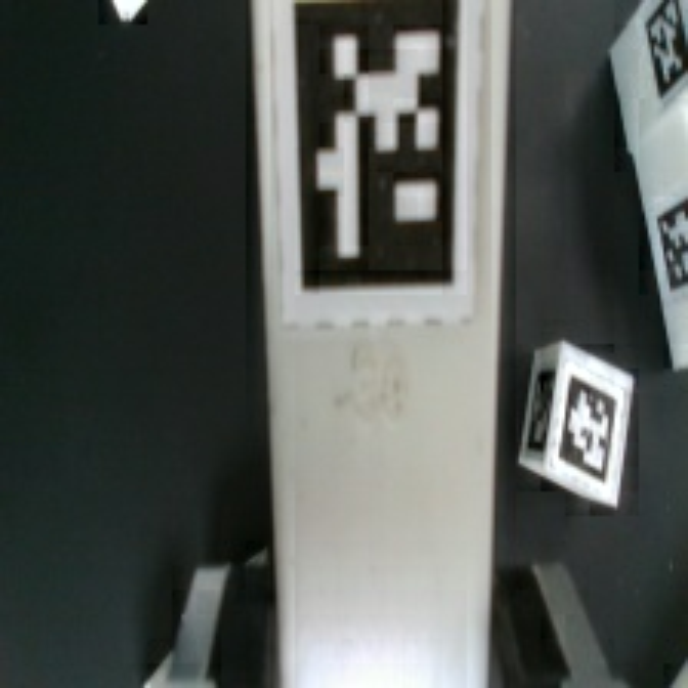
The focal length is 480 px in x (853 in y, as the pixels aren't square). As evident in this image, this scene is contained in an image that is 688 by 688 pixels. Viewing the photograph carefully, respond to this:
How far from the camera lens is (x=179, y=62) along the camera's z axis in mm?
237

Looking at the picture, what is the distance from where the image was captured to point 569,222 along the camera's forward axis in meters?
0.23

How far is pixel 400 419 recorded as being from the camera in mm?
70

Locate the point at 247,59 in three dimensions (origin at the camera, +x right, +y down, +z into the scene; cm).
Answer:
(-5.0, -7.7, 23.7)

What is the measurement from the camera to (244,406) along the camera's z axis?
0.750ft

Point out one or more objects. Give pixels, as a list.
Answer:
- tagged held bar [376,370]

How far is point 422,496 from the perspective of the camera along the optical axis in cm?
7.1

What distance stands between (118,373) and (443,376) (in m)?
0.20

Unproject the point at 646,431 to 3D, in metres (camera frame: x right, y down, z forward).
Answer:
(0.139, 0.024, 0.227)

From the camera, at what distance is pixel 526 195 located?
9.21 inches

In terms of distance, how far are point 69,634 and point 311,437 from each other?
209mm

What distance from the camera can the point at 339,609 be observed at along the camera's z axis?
7.4 centimetres

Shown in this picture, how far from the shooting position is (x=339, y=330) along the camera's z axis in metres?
0.07

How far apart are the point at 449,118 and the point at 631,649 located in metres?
0.22

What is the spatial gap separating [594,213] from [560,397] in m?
0.07
